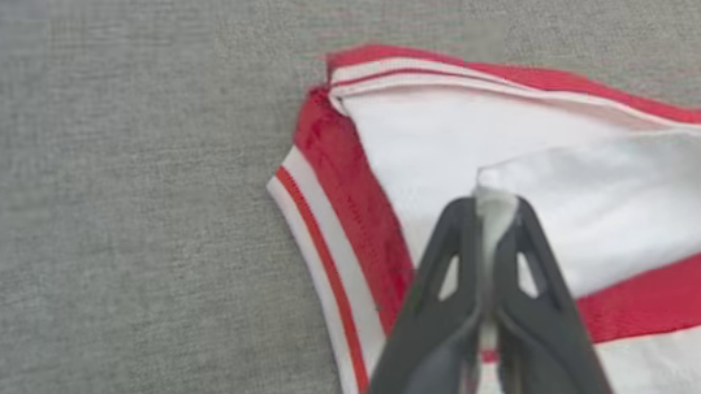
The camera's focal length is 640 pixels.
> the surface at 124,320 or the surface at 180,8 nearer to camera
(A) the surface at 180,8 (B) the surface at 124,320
B
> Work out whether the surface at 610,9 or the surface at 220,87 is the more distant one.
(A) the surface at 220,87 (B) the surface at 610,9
B
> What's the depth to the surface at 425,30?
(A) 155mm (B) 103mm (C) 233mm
C
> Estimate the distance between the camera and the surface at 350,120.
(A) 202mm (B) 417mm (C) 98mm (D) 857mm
A
